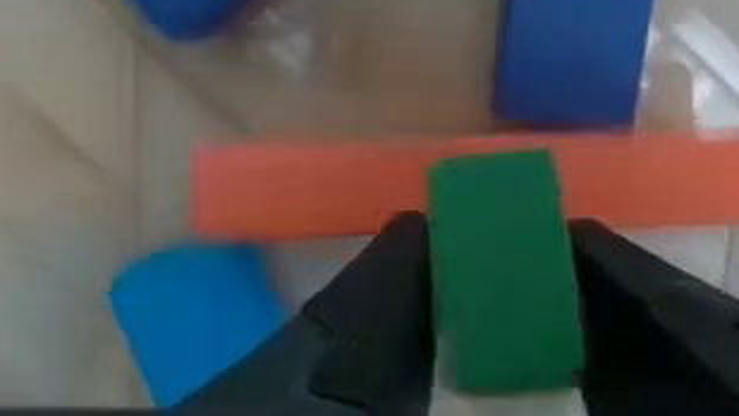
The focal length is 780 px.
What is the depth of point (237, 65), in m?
0.148
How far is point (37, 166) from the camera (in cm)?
15.0
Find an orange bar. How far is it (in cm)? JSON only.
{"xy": [670, 182], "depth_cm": 12.2}
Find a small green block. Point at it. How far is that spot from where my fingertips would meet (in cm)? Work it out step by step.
Where the fingertips would meet: pixel (505, 247), depth ≈ 10.9 cm
Small green block: pixel (503, 266), depth ≈ 8.1 cm
Forward = object depth − fingertip depth = 8.1 − 10.9 = -2.8 cm
Right of the fingertips ≈ -0.3 cm
Down from the fingertips ≈ -0.3 cm
Total distance = √(forward² + right² + down²) = √((-2.8)² + (-0.3)² + (-0.3)²) = 2.8 cm
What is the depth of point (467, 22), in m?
0.148
